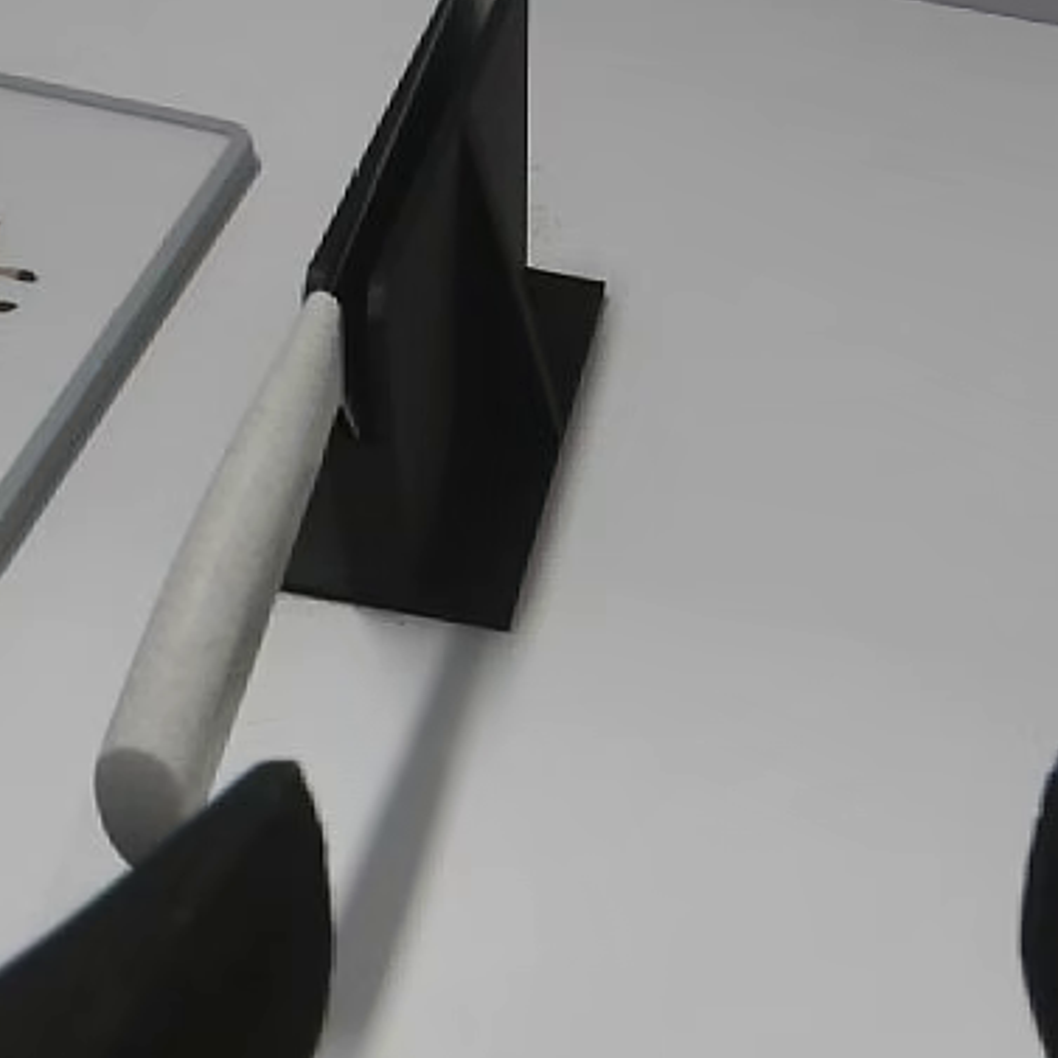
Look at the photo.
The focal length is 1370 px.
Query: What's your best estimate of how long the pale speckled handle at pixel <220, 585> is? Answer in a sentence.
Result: It's about 5in long.
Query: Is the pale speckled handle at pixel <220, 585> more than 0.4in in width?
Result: Yes
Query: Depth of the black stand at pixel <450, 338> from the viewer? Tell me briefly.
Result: Around 16in.
